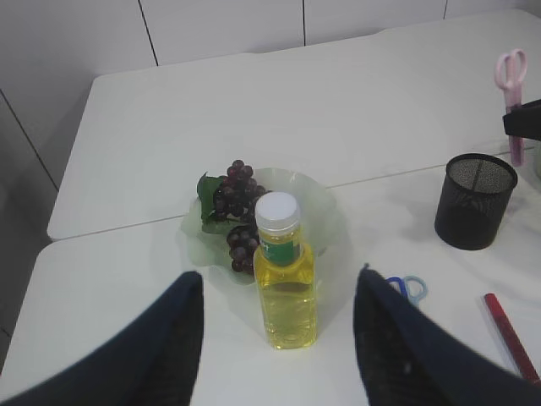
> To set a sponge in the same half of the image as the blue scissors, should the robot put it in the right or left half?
right
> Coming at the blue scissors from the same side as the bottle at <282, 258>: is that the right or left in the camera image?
left
